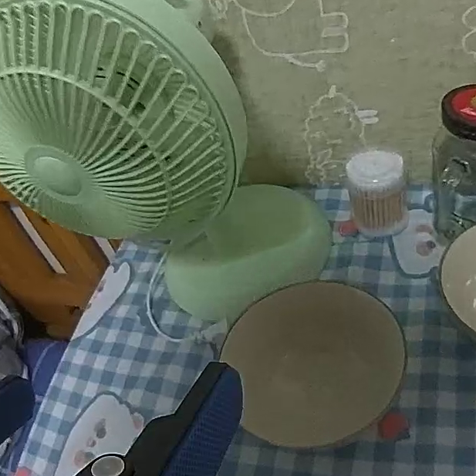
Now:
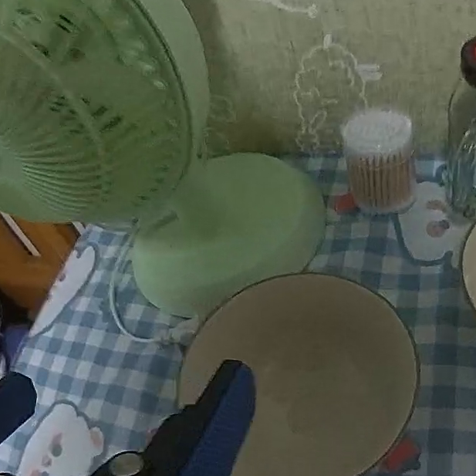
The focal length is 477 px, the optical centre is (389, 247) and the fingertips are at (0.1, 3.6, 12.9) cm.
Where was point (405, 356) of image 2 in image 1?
[397, 348]
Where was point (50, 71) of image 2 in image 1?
[127, 119]
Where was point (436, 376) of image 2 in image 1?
[423, 366]
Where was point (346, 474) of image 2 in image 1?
[351, 429]
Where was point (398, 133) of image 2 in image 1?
[391, 169]
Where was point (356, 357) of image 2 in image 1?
[357, 348]
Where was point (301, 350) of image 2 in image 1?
[313, 343]
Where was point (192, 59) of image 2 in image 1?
[234, 109]
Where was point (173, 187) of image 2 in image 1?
[218, 211]
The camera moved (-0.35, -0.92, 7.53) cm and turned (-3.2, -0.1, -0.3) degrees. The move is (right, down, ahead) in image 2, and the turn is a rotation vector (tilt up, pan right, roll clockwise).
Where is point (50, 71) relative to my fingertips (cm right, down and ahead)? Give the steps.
In image 1: (127, 119)
Lens distortion: too large to triangulate
Depth by eye: about 13.2 cm
Right of the camera: about -12.4 cm
Down from the camera: about -6.4 cm
From the fingertips = (right, down, depth) - fingertips = (-12.4, -6.4, 13.2) - (0.1, 3.6, 12.9) = (-12.5, -10.0, 0.3) cm
Would the fingertips close on that exact spot? no
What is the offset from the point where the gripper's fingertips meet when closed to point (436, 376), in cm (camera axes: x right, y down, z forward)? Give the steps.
In image 1: (423, 366)
Lens distortion: small
Without the rotation = (423, 366) rotated by (3.2, 0.1, 0.3) degrees = (423, 338)
Shift in y = 338 - 376 = -38 px
Pixels from centre = 338 - 247 = 91 px
Depth = (focal length * move down - pixels from centre * move ahead) / shift = (477 * (-0.92) - 91 * 7.53) / (-38) = (-438.84 - 685.23) / (-38) = -1124.07 / (-38) = 29.6 cm
Right of the camera: about 3.0 cm
Down from the camera: about 8.3 cm
From the fingertips = (right, down, depth) - fingertips = (3.0, 8.3, 29.6) - (0.1, 3.6, 12.9) = (2.9, 4.7, 16.7) cm
Would the fingertips close on that exact spot? no
